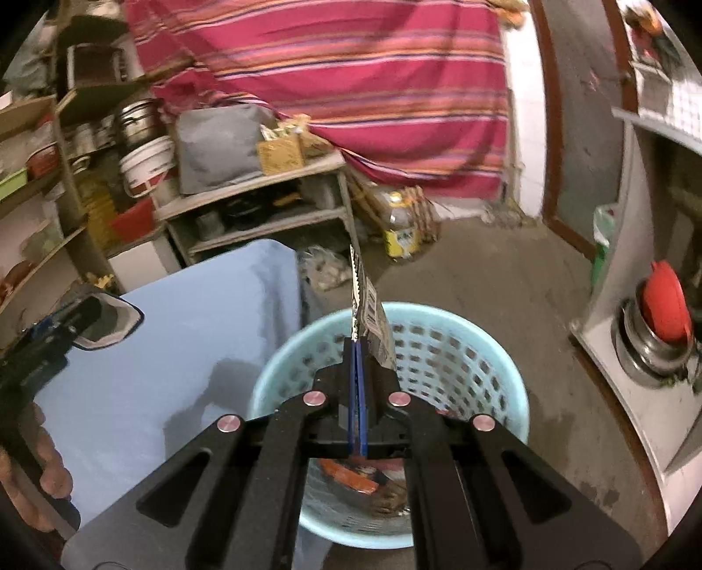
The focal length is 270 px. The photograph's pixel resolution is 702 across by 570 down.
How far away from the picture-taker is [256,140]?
0.866 meters

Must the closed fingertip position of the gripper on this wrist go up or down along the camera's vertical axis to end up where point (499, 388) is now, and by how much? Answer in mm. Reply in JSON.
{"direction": "down", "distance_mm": 69}

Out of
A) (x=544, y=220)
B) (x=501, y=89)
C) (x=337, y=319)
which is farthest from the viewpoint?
(x=544, y=220)

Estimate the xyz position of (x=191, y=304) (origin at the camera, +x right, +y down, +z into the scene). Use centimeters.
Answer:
(-28.2, 4.4, 42.0)

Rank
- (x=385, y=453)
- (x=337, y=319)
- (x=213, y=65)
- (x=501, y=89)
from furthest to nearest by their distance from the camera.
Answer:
(x=501, y=89) > (x=213, y=65) > (x=337, y=319) > (x=385, y=453)

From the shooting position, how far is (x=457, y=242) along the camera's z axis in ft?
4.408

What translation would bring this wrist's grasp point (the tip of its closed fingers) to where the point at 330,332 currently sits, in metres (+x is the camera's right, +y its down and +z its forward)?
(-0.024, 0.024, 0.174)

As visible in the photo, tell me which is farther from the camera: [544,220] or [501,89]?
[544,220]

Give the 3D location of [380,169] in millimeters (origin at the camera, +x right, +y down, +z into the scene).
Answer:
(145, -540, 1256)

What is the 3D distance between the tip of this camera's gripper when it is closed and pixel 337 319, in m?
0.174

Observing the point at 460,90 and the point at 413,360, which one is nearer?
the point at 413,360

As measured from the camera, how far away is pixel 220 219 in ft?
3.443

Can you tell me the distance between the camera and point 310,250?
1192mm

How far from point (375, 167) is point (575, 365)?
121.1cm

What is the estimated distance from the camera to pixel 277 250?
537 mm

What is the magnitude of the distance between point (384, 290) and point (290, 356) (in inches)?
35.68

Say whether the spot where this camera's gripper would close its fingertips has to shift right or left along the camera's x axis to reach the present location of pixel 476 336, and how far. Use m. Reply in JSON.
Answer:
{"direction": "right", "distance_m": 0.127}

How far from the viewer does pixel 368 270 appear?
1278mm

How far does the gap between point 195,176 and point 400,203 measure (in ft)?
3.045

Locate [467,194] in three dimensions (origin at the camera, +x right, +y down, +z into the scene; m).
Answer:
(0.669, -0.490, 1.397)

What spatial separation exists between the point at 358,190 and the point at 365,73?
0.583 metres

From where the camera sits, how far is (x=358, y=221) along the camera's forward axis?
1338 millimetres

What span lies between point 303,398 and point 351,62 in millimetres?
1341

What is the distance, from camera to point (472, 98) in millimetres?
1060

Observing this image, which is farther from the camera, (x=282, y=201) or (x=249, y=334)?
(x=282, y=201)

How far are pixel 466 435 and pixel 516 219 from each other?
1.655 meters

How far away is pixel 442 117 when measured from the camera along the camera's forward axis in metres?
1.124
